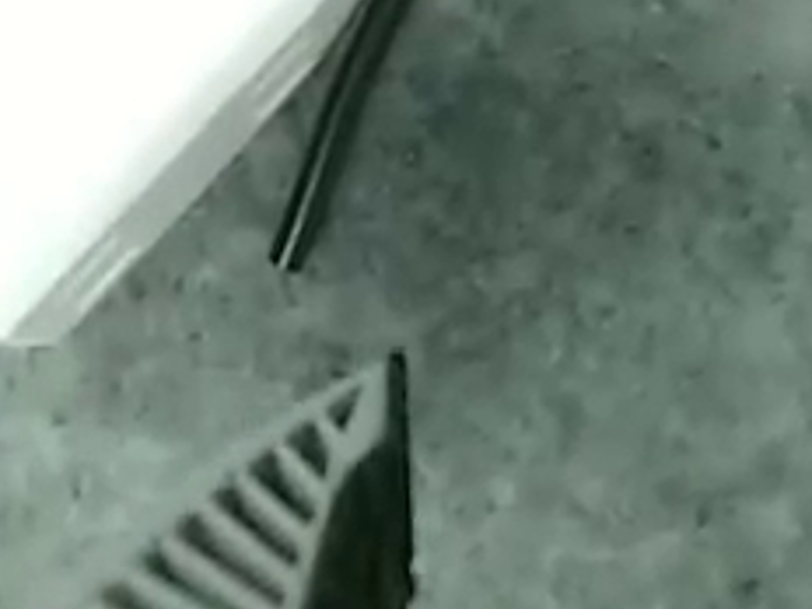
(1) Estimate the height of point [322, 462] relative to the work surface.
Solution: Its height is 4.0 cm.
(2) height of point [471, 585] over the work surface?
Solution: Its height is 0.0 cm.
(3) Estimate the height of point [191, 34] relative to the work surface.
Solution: Its height is 2.9 cm.
